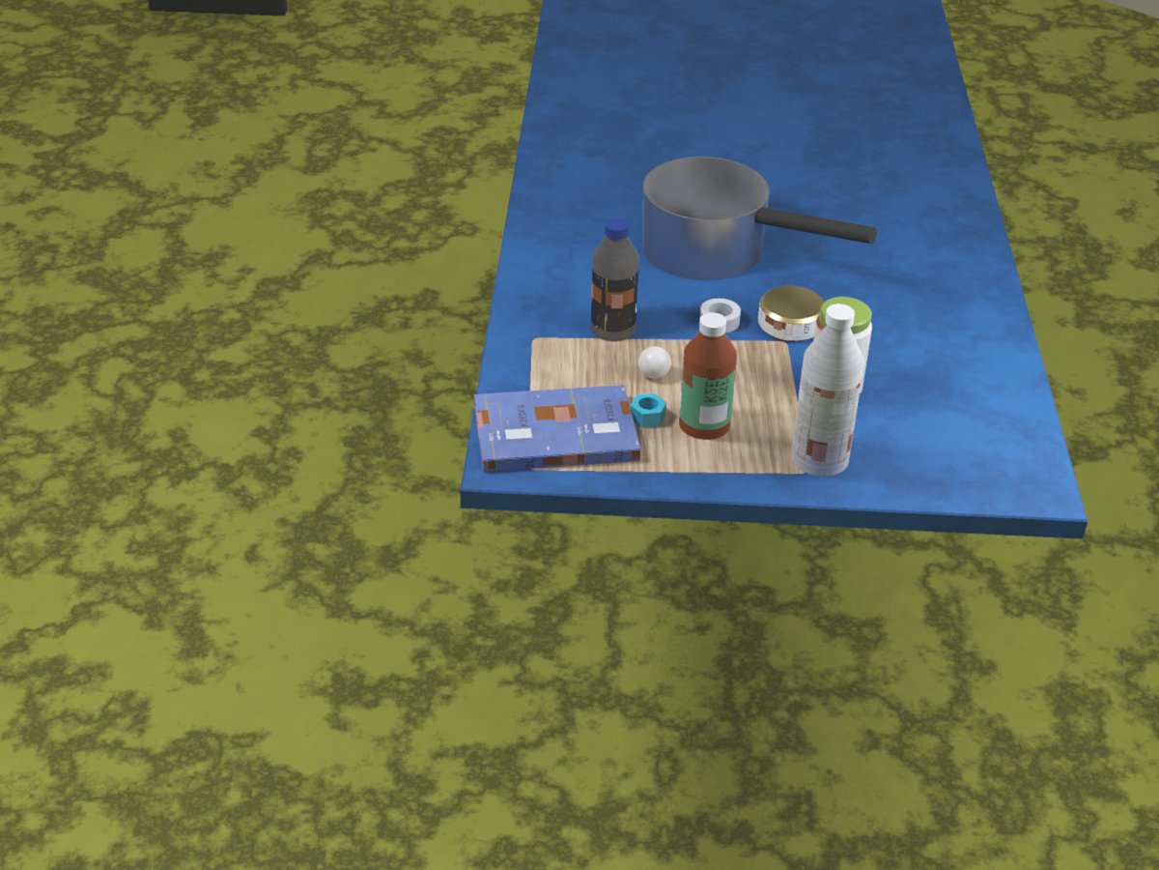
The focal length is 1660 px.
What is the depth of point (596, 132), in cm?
254.4
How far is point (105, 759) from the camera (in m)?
2.50
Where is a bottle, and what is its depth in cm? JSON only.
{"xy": [614, 283], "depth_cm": 205.7}
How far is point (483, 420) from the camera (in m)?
1.95
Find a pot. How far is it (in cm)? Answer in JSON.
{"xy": [718, 199], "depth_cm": 233.0}
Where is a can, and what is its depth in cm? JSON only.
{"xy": [789, 313], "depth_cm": 210.7}
